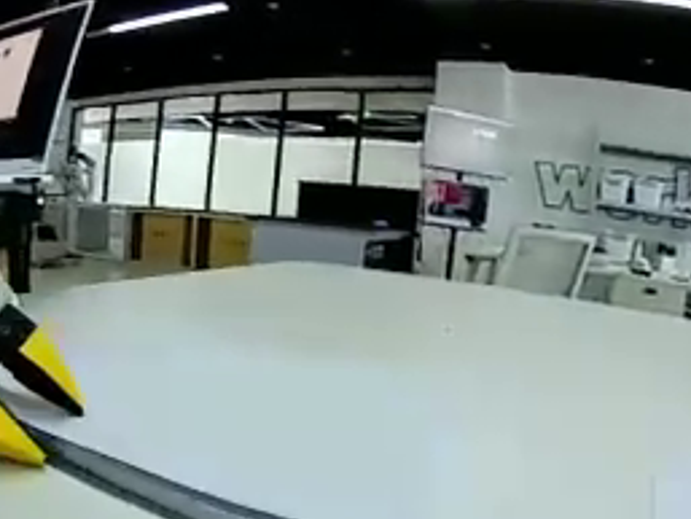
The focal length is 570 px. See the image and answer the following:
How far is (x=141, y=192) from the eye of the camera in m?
5.865

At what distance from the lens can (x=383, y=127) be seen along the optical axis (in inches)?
230.96

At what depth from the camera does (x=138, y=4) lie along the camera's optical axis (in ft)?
14.941

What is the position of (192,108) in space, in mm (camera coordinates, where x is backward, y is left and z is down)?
(-5764, 1618, -1628)

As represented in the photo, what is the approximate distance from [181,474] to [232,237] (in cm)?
549.6

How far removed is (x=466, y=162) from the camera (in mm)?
3275

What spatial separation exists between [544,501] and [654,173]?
534.8 centimetres

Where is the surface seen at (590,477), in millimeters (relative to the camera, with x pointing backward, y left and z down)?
(-285, -141, 122)

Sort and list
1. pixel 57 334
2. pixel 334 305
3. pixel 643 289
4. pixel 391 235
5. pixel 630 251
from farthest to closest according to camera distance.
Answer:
1. pixel 391 235
2. pixel 630 251
3. pixel 643 289
4. pixel 334 305
5. pixel 57 334

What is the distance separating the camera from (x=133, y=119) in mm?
5747

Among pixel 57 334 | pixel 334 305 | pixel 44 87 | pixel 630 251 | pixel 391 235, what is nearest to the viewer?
pixel 57 334

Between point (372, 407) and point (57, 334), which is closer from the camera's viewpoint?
point (372, 407)

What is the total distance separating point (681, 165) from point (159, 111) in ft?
17.266

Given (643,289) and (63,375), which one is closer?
(63,375)

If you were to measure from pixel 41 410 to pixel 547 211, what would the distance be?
17.825 ft

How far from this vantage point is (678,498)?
0.256 metres

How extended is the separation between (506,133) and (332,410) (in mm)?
3243

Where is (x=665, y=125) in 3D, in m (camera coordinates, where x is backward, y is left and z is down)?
(-4.660, -2.996, -1.341)

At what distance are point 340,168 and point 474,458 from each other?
18.702 ft

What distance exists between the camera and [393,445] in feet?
1.028

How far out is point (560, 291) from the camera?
7.189ft

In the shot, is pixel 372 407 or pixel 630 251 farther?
pixel 630 251

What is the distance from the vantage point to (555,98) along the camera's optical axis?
5121 millimetres
